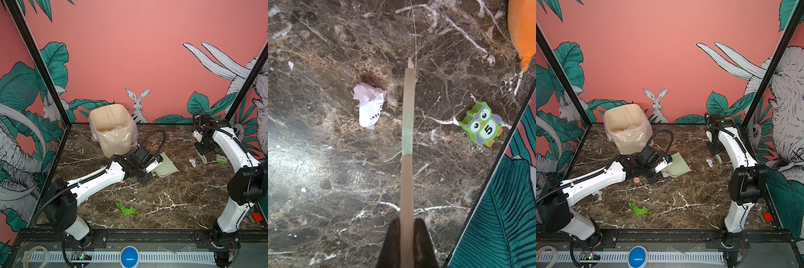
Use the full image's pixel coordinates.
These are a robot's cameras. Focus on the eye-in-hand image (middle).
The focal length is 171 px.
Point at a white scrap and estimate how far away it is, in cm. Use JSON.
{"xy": [370, 105], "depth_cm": 21.9}
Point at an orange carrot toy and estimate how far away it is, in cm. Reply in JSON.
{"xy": [532, 13], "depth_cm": 21.0}
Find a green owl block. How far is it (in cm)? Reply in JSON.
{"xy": [481, 123], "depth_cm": 27.4}
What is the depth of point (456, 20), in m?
0.23
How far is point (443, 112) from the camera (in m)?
0.27
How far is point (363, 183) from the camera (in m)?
0.27
